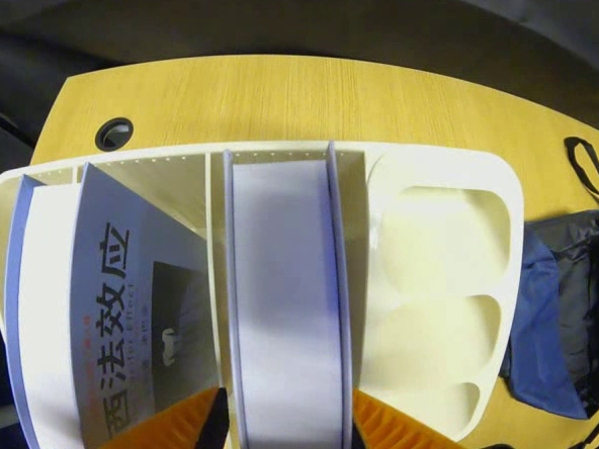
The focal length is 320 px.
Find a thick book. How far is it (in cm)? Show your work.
Pixel: (288, 335)
Opposite edges: (229, 345), (350, 338)
Size in pixels = √((350 − 229)² + (345 − 338)²) = 121 px
Real size ≈ 4.0 cm
Distance from the camera = focal length × real size / size in pixels = 320 × 4.0 / 121 = 10.6 cm
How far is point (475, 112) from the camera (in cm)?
34.3
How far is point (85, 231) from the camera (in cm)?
9.7
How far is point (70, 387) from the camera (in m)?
0.083
